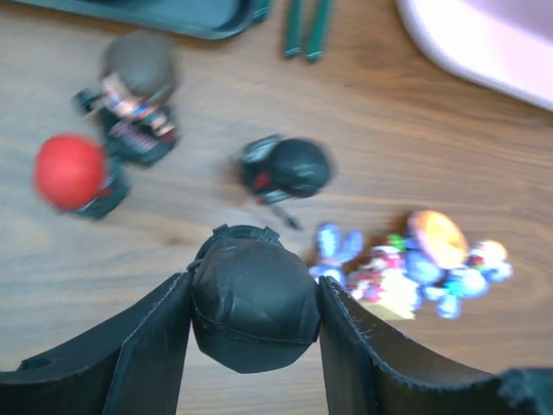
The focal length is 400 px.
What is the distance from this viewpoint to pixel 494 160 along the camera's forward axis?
1.391ft

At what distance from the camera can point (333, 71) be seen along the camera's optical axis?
357mm

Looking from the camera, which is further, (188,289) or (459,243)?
(459,243)

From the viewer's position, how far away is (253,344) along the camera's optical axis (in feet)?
0.411

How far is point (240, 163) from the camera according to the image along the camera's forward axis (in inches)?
12.96

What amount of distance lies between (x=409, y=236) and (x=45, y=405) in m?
0.358

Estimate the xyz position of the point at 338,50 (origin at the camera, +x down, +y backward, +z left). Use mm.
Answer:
(-140, -359, -55)

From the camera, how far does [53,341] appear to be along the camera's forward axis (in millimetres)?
284

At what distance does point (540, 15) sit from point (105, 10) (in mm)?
409

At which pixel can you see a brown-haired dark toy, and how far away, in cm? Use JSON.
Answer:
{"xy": [137, 94], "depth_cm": 21.8}

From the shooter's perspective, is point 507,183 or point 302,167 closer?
point 302,167

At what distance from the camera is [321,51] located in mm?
342

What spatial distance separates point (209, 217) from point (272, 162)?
94 millimetres

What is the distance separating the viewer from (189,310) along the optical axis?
13.0 cm

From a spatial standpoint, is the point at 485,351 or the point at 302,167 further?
the point at 485,351

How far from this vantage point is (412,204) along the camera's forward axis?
1.275 feet

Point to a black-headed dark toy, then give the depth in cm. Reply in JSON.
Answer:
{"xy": [255, 309], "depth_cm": 12.2}

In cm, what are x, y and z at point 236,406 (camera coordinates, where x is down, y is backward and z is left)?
(16.7, -33.1, 3.4)

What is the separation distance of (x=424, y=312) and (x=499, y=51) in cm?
26.5
